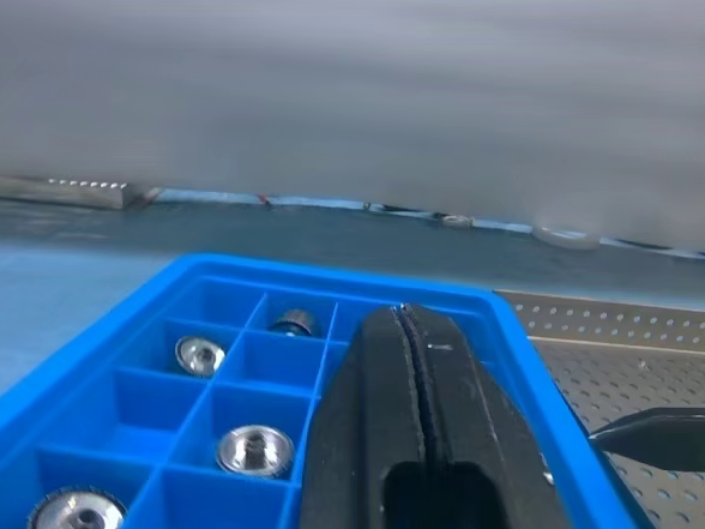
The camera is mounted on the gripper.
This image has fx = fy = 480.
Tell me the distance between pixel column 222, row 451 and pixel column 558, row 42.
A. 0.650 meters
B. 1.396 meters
A
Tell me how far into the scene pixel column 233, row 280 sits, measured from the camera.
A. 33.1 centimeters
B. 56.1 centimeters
A
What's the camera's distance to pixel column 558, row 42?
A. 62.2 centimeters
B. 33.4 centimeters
A
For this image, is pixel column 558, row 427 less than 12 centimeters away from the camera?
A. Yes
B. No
B
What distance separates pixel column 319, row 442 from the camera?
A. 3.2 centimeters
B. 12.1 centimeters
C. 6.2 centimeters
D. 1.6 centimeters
C
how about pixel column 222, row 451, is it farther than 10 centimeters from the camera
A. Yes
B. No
A
